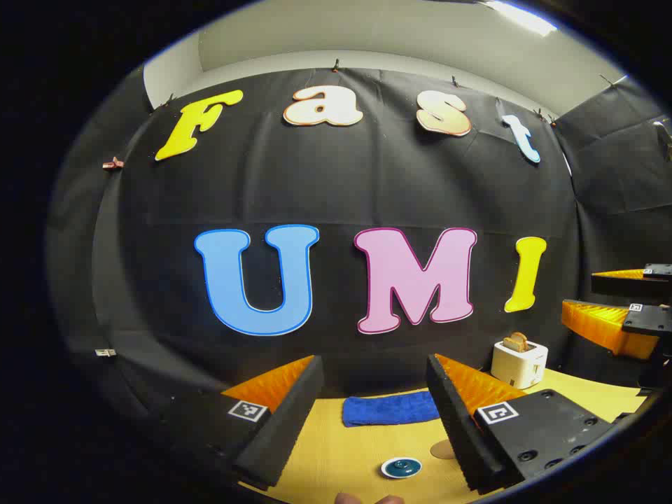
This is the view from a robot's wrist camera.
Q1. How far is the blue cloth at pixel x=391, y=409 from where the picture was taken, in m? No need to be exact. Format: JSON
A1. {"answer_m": 0.54}

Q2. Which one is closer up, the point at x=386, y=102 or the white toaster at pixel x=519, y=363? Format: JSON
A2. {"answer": "white toaster at pixel x=519, y=363"}

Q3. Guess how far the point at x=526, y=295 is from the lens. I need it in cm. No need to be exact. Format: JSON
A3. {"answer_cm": 56}

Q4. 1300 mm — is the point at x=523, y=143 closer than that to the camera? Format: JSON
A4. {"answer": true}

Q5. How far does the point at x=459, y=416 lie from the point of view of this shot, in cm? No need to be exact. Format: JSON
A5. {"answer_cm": 6}

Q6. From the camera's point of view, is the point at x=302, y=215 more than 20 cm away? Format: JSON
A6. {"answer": true}

